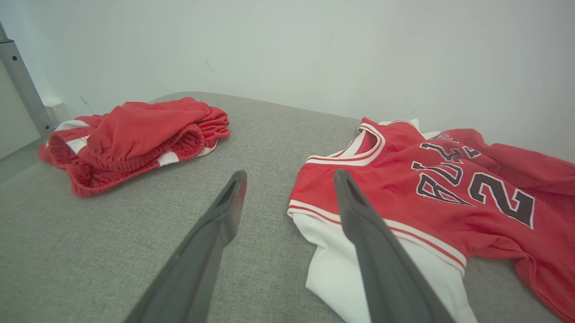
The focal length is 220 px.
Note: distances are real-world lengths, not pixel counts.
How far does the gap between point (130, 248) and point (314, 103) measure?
56.5cm

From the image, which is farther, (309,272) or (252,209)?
(252,209)

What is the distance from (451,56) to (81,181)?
75.3 cm

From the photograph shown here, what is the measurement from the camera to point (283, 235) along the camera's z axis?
0.205 m

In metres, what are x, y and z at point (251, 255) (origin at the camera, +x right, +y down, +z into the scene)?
(-0.030, 0.074, 0.188)

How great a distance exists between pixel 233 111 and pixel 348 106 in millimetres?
362

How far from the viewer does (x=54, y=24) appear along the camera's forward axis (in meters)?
0.588

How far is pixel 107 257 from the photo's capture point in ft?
0.566

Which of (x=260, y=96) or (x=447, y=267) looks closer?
(x=447, y=267)

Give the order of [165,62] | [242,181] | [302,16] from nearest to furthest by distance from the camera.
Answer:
[242,181], [302,16], [165,62]

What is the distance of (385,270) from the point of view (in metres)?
0.065

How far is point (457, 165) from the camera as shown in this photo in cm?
26.8

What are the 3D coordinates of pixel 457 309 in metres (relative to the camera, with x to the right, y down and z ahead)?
(0.124, 0.101, 0.151)

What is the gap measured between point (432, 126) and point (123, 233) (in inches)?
29.19

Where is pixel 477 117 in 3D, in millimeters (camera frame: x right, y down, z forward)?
(539, -151, 594)

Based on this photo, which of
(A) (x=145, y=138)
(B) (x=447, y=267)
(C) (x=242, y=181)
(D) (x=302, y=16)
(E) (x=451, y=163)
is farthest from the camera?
(D) (x=302, y=16)

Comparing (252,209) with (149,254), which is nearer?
(149,254)

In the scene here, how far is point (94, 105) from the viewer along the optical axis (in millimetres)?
721

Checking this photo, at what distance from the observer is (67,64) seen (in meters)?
0.652

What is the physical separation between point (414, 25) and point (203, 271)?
2.185 feet

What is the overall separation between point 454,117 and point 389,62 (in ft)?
0.831

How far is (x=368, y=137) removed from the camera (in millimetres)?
328

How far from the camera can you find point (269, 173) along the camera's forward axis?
265 millimetres
